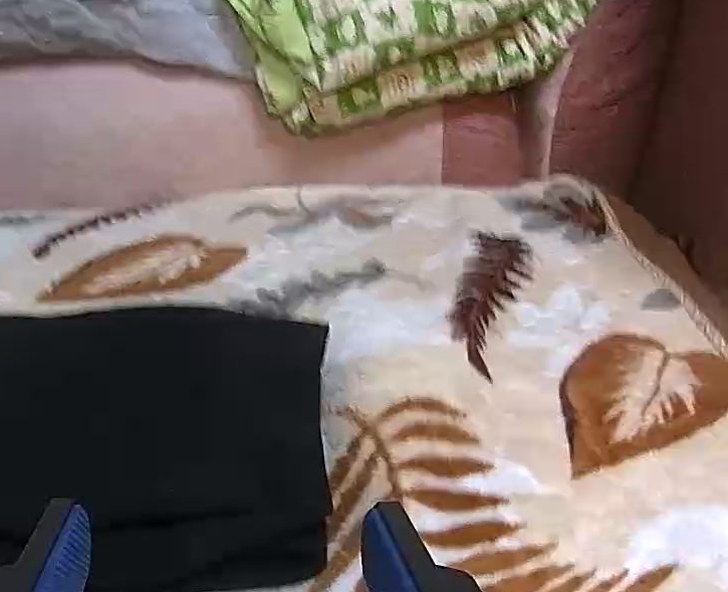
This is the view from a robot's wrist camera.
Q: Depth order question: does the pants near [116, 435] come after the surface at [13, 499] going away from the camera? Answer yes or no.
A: Yes
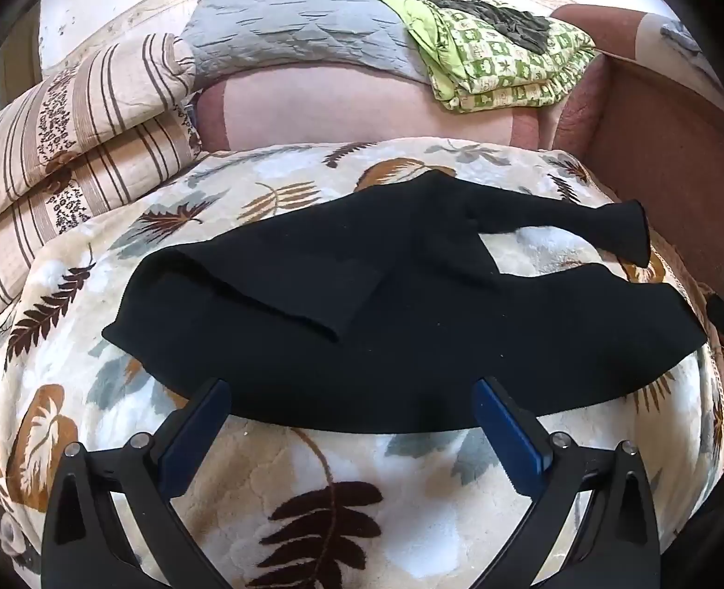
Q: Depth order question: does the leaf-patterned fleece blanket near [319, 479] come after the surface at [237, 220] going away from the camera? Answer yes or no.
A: No
